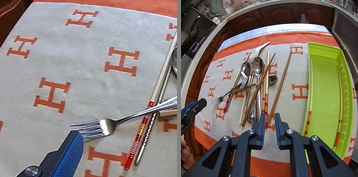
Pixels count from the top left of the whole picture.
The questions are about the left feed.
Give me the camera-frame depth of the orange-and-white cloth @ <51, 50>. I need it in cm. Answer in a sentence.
The estimated depth of the orange-and-white cloth @ <51, 50> from the camera is 29.4 cm.
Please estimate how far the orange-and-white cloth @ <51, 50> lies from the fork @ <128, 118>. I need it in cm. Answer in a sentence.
The distance from the orange-and-white cloth @ <51, 50> to the fork @ <128, 118> is 16.1 cm.
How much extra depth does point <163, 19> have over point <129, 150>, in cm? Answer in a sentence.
The front-to-back separation from point <129, 150> back to point <163, 19> is 9.1 cm.
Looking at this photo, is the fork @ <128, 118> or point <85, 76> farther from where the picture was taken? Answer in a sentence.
Ranking the fork @ <128, 118> and point <85, 76> by depth, the farther comes out as point <85, 76>.
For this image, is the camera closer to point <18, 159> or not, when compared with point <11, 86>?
yes
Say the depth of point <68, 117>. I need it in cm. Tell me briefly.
Looking through the camera, point <68, 117> is about 23.9 cm away.
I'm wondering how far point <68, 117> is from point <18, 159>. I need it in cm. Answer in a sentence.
The real-world distance between point <18, 159> and point <68, 117> is approximately 8.7 cm.
